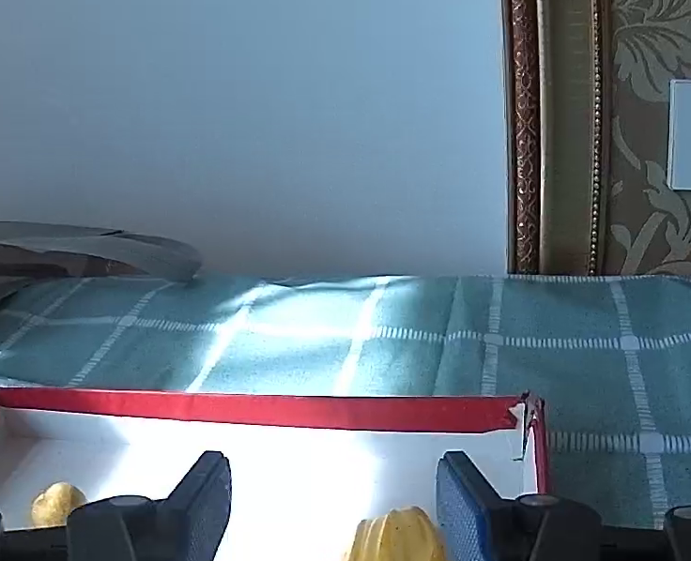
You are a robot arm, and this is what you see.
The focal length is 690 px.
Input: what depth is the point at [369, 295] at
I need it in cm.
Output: Estimated at 51.4 cm.
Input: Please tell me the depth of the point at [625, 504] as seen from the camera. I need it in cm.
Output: 30.5 cm, roughly.
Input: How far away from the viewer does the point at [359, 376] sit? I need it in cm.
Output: The camera is 42.8 cm from the point at [359, 376].
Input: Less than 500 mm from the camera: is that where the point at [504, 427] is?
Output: Yes
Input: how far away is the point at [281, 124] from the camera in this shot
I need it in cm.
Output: The depth is 65.8 cm.
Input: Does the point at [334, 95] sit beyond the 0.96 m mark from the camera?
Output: No
